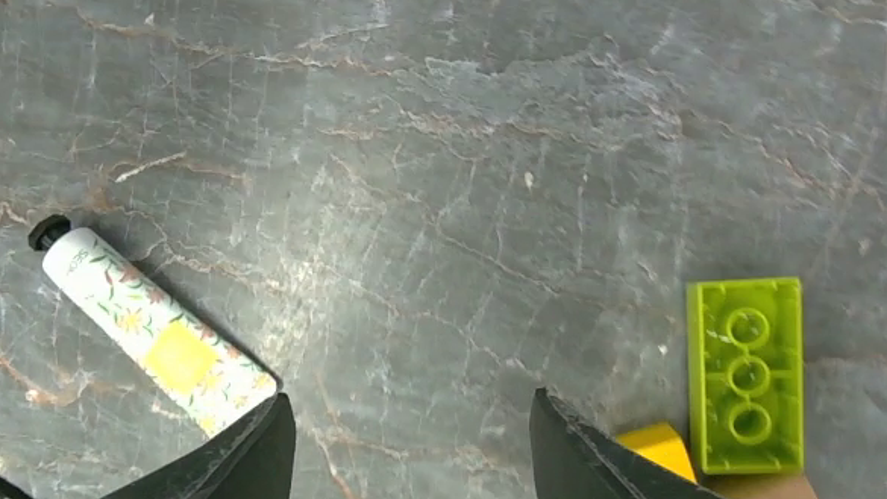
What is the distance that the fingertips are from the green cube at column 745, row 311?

Measured from the fingertips, the green cube at column 745, row 311 is 5.1in away.

